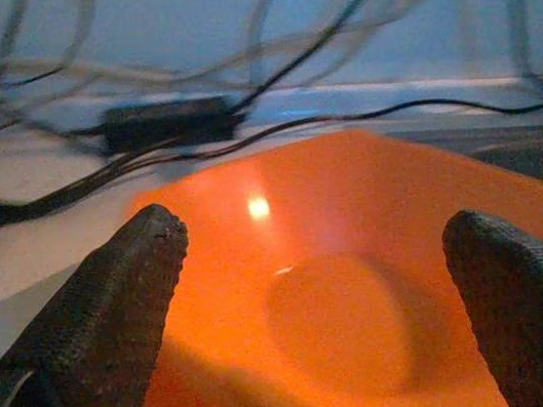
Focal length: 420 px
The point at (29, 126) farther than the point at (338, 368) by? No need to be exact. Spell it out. two hundred thirty-three millimetres
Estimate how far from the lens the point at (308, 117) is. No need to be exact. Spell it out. four hundred fifty-three millimetres
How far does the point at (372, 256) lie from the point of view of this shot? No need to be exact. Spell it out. two hundred forty-seven millimetres
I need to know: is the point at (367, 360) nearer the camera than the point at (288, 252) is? yes
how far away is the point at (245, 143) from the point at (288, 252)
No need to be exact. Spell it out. one hundred ninety-nine millimetres
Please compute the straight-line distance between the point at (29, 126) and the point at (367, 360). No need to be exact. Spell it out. four hundred one millimetres
